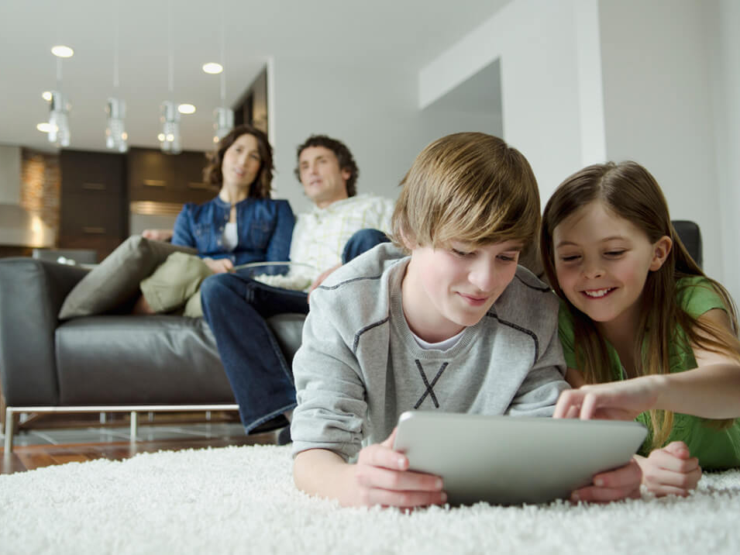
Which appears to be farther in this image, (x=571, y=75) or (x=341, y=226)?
(x=571, y=75)

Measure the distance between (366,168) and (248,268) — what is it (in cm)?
347

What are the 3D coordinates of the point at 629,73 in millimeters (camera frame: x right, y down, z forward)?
(1346, -1060, 3733)

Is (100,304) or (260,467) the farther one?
(100,304)

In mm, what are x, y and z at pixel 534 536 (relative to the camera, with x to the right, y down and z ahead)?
(163, 256, 711)

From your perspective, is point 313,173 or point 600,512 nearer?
point 600,512

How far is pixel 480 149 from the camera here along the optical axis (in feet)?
3.24

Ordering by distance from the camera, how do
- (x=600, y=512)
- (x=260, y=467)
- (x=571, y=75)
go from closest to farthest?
(x=600, y=512) → (x=260, y=467) → (x=571, y=75)

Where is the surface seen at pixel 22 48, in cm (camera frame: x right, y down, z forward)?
(-262, -173, 531)

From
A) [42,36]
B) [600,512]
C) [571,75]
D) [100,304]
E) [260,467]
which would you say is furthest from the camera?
[42,36]

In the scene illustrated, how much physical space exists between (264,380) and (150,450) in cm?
52

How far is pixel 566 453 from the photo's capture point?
0.78 meters

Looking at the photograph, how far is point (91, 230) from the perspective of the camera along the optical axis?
7846 millimetres

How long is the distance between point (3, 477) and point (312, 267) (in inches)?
51.4

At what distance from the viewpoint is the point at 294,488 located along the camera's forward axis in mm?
1110

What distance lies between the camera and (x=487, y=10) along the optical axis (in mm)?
5075

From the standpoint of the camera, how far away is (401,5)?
494cm

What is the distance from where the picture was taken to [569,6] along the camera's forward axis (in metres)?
4.33

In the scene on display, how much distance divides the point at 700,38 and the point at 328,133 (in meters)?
2.93

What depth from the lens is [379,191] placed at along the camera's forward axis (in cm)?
600

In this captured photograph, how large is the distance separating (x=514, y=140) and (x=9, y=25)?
11.9ft

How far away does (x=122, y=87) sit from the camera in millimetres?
6171

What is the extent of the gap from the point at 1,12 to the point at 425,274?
16.1 feet
